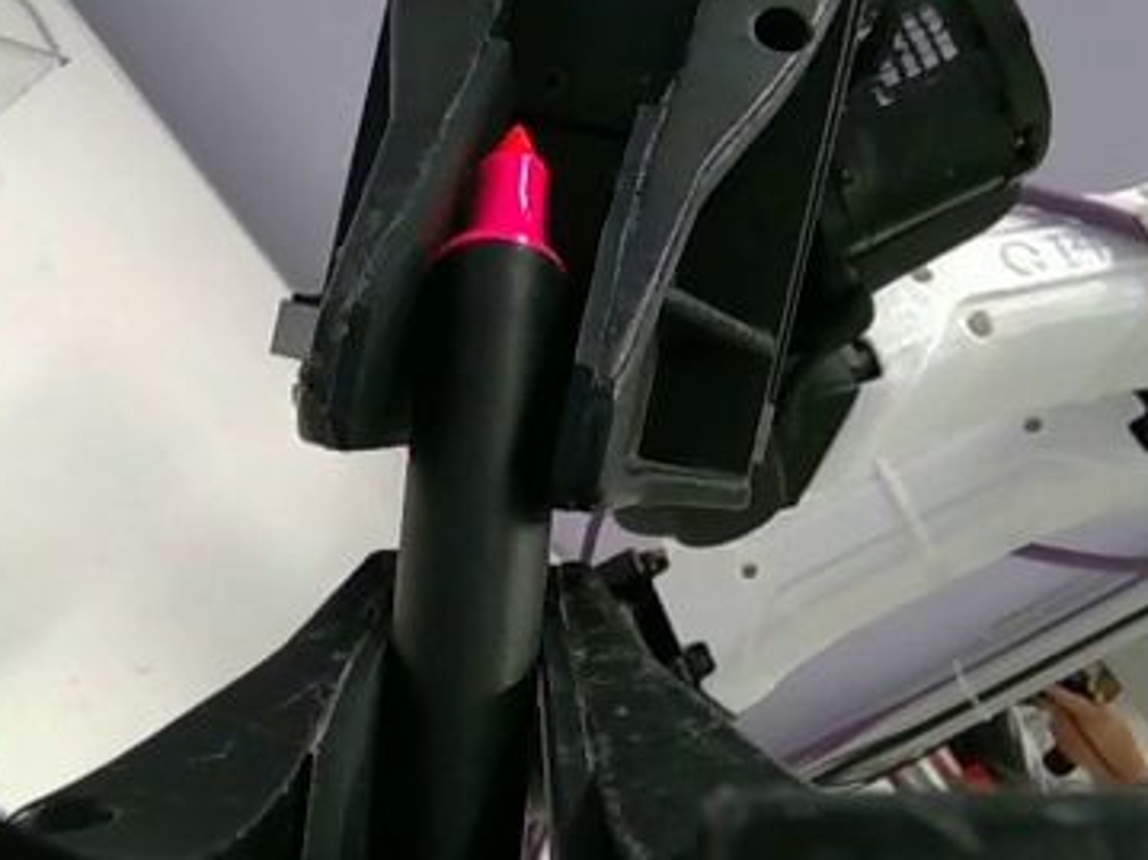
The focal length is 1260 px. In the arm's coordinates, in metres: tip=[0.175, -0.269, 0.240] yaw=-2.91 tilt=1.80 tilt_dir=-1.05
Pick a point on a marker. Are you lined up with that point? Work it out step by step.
Marker: pixel (487, 369)
Going straight down, the gripper lands at: (478, 579)
Gap right in the image: about -0.026 m
Gap up in the image: about -0.015 m, after correcting for the viewing angle (in raw pixels, the point is above the landing spot)
Image right, in the arm's axes = (cos(yaw), sin(yaw)) = (cos(-2.91), sin(-2.91)) = (-0.973, -0.230)
Image up, in the arm's axes = (-sin(yaw), cos(yaw)) = (0.230, -0.973)
Move = gap right * image right + gap up * image up = -0.026 * (-0.973, -0.230) + (-0.015) * (0.230, -0.973) = (0.022, 0.021) m
Target = tip + move = (0.175, -0.269) + (0.022, 0.021) = (0.197, -0.248) m
Distance to move = sqrt(0.022^2 + 0.021^2) = 0.030 m
Lined up (within 0.02 m)? 0.030 >= 0.02, so no
